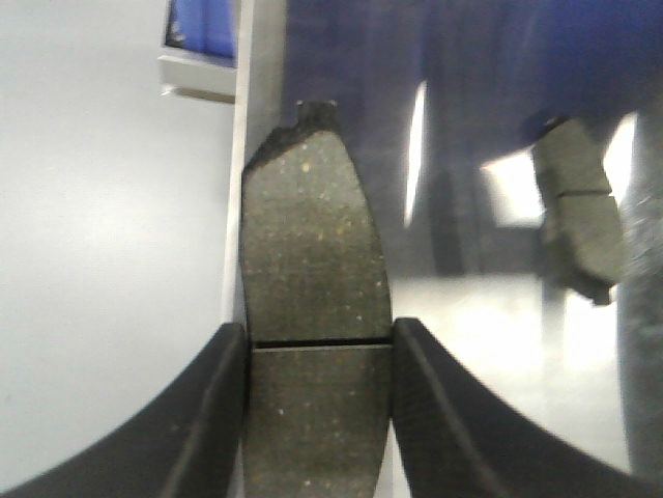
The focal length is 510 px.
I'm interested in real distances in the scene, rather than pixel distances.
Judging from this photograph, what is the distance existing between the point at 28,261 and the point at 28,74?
458mm

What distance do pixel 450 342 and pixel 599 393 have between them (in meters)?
0.08

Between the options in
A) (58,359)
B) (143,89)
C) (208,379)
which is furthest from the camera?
(143,89)

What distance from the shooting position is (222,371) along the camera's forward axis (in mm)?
97

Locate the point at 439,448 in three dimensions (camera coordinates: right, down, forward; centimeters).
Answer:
(1.9, 3.5, 8.2)

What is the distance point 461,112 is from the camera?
0.31 m

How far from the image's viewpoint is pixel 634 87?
33.3 centimetres

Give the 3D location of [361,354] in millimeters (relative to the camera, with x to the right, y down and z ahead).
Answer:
(9, 29, 118)

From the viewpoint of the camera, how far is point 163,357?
40.21 inches

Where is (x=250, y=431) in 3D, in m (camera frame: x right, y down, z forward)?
(-0.016, 0.045, 0.117)

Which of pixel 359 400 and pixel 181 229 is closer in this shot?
pixel 359 400

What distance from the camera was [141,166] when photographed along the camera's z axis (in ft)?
3.77

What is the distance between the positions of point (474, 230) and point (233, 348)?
209mm

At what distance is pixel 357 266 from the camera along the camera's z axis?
12.0 cm

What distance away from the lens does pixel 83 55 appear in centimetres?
122.7

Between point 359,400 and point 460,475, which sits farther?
point 359,400

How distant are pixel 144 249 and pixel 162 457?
1.07 metres

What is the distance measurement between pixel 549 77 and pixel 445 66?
68 millimetres

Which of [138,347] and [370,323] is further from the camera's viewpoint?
[138,347]

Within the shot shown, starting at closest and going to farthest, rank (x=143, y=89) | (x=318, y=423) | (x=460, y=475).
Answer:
(x=460, y=475)
(x=318, y=423)
(x=143, y=89)

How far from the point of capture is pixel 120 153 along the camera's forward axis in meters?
1.15

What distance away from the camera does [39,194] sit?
1102mm

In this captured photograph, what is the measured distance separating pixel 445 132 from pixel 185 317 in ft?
2.81
